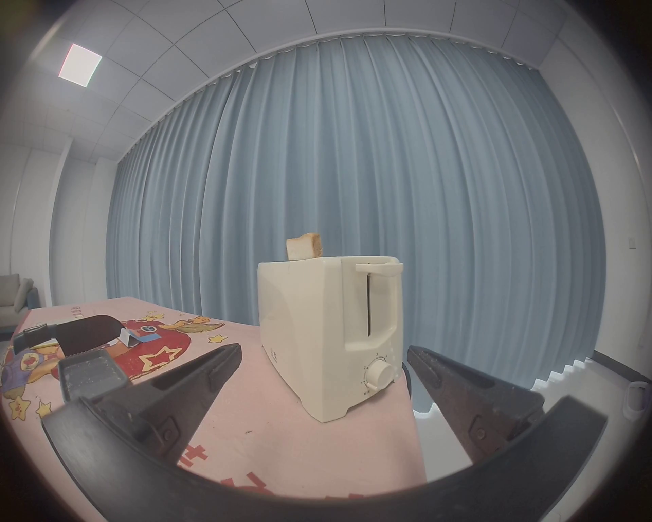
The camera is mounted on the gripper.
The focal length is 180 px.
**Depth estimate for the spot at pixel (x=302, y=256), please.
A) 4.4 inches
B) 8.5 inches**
B

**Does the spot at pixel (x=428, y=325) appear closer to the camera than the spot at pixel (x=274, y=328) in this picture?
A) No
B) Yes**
A

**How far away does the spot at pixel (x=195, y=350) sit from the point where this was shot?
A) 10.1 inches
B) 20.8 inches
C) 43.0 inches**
A

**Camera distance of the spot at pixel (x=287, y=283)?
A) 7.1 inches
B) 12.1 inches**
A

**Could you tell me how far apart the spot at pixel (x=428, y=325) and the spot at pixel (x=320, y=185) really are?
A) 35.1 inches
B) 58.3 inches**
A

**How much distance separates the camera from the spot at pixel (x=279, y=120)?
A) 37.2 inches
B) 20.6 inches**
A

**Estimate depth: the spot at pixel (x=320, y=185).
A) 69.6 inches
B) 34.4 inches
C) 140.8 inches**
B

